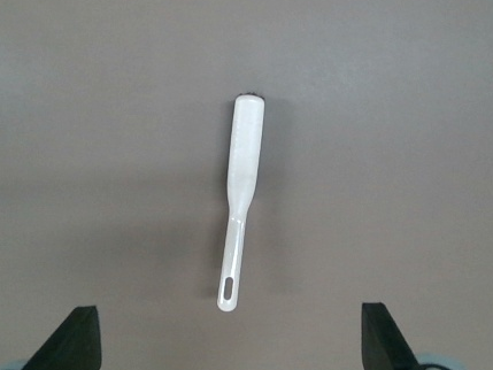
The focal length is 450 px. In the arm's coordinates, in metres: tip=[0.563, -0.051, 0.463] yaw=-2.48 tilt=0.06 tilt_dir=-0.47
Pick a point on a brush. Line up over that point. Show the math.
Brush: at (240, 178)
Spot straight below the gripper: (257, 174)
Offset right in the picture ≈ -0.021 m
Offset up in the picture ≈ -0.004 m
Picture right, in the arm's axes = (cos(yaw), sin(yaw)) = (cos(-2.48), sin(-2.48)) = (-0.789, -0.614)
Picture up, in the arm's axes = (-sin(yaw), cos(yaw)) = (0.614, -0.789)
Move = offset right * picture right + offset up * picture up = -0.021 * (-0.789, -0.614) + (-0.004) * (0.614, -0.789) = (0.014, 0.016) m
Target = tip + move = (0.563, -0.051) + (0.014, 0.016) = (0.577, -0.035) m
Length of the move = sqrt(0.014^2 + 0.016^2) = 0.021 m
Lined up already (within 0.02 m)? 0.021 >= 0.02, so no
